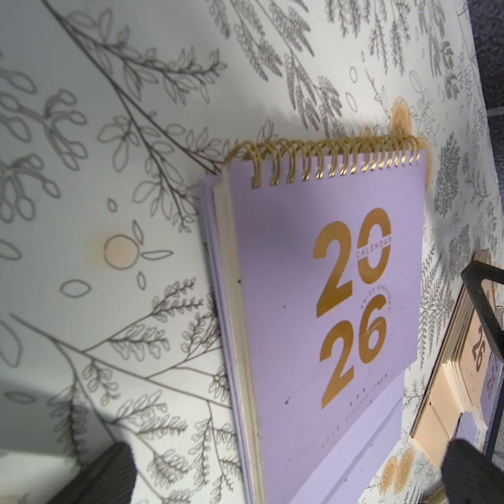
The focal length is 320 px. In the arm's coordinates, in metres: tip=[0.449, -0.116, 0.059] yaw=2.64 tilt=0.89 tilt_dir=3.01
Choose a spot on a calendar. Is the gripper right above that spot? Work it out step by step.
Calendar: pixel (317, 309)
Spot straight below the gripper: (208, 404)
Offset right in the picture: about 0.046 m
Offset up in the picture: about 0.028 m
Picture right, in the arm's axes = (cos(yaw), sin(yaw)) = (cos(2.64), sin(2.64)) = (-0.877, 0.481)
Picture up, in the arm's axes = (-sin(yaw), cos(yaw)) = (-0.481, -0.877)
Move = offset right * picture right + offset up * picture up = 0.046 * (-0.877, 0.481) + 0.028 * (-0.481, -0.877) = (-0.054, -0.002) m
Goal = tip + move = (0.449, -0.116) + (-0.054, -0.002) = (0.395, -0.118) m
Distance to move = sqrt((-0.054)^2 + (-0.002)^2) = 0.054 m
Lined up (within 0.02 m)? 0.054 >= 0.02, so no
